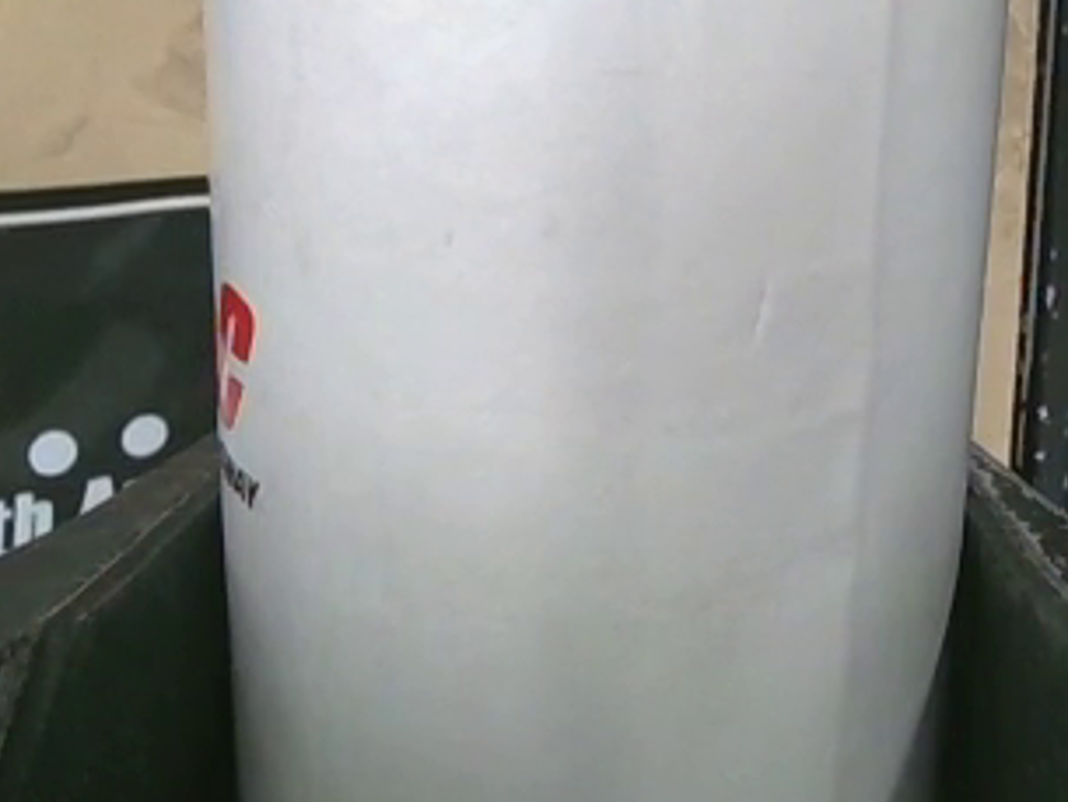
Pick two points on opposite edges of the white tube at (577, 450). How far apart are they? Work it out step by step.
Real size ≈ 5.3 cm
Endpoints: (229, 450), (964, 450)
Apparent size = 964 - 229 = 735 px
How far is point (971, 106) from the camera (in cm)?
9.3
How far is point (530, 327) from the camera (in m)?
0.082
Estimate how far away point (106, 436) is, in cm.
36.8
